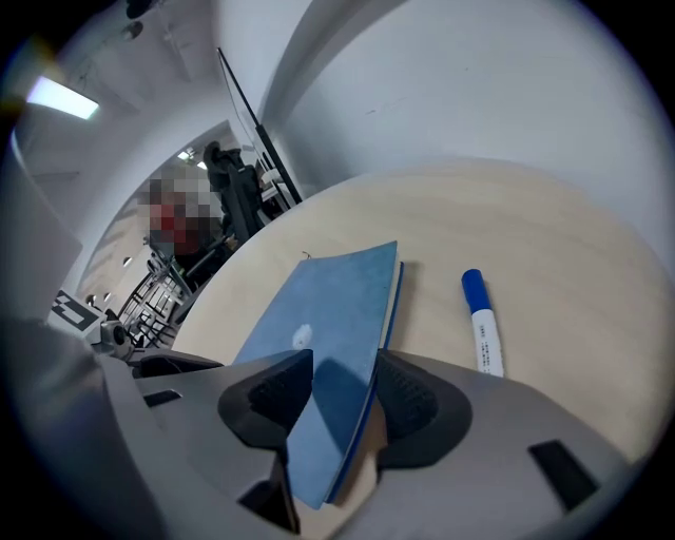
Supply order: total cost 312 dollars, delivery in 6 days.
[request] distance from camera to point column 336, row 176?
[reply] approximately 47.1 inches
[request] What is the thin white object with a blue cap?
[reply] It is a marker pen.
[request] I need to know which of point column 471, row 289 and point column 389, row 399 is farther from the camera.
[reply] point column 471, row 289
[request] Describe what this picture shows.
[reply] A gripper's two jaws reach over a round, light wooden table with stationery on it, with a room with chairs and a blurred-out area in the background.
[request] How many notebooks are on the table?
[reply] Just one.
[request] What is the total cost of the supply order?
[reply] 312 dollars.
